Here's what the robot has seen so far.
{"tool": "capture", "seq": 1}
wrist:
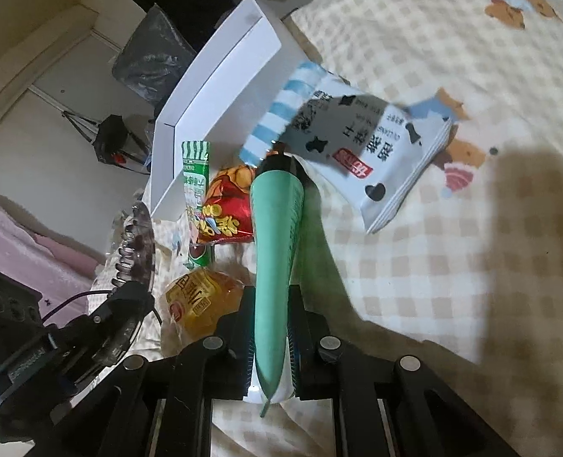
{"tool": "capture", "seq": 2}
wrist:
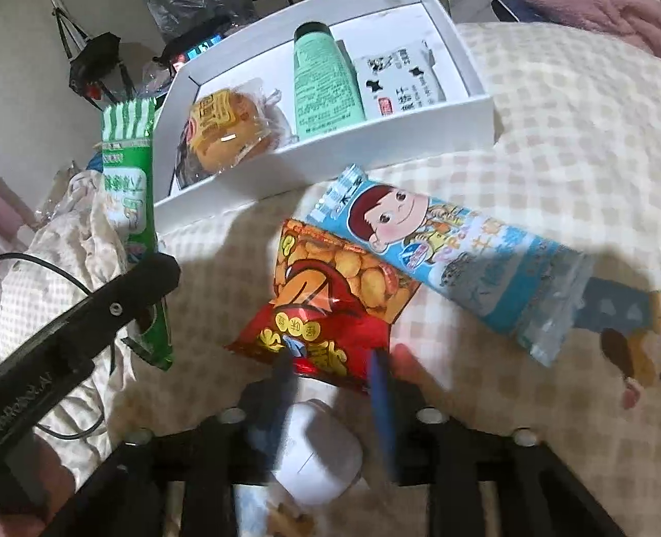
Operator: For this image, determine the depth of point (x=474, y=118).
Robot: 133 millimetres
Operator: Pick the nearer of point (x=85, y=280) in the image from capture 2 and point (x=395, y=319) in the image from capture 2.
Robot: point (x=395, y=319) in the image from capture 2
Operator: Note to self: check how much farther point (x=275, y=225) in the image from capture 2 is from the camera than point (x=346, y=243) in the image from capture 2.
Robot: 42 millimetres
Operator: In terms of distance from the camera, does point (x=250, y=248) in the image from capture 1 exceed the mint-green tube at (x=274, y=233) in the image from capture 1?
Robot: yes
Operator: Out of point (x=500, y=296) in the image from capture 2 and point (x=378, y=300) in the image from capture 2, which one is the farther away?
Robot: point (x=378, y=300) in the image from capture 2
